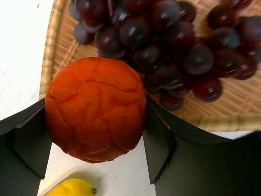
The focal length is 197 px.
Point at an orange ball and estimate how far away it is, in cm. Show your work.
Location: (95, 108)
Edges: (45, 110), (145, 110)
Span in the image = 145 - 45 = 100 px
Physical span ~ 5.7 cm
Distance from the camera = focal length * physical span / span in the image = 197 * 5.7 / 100 = 11.2 cm
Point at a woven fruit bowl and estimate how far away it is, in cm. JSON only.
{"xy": [52, 51], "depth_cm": 17.3}
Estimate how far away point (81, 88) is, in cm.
10.7
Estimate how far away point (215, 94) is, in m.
0.13
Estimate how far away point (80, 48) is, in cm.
18.1
